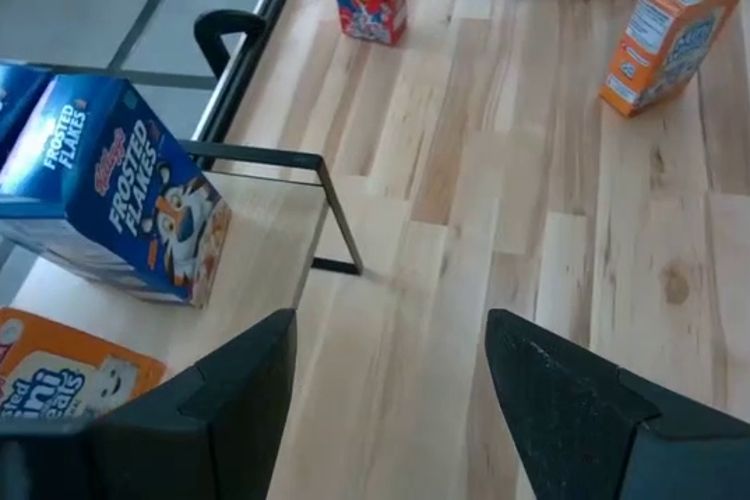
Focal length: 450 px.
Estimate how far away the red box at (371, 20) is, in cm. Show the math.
Physical size ≈ 7.9 cm
Edge pixels: (341, 20), (405, 20)
Apparent size = 405 - 341 = 64 px
Distance = focal length * physical size / apparent size = 450 * 7.9 / 64 = 55.5 cm
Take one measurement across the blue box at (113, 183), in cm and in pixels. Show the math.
Physical size ≈ 12.2 cm
Edge pixels: (21, 134), (222, 241)
Apparent size = sqrt((222 - 21)^2 + (241 - 134)^2) = 228 px
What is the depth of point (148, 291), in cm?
25.3
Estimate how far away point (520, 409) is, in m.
0.089
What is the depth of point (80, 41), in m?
2.146
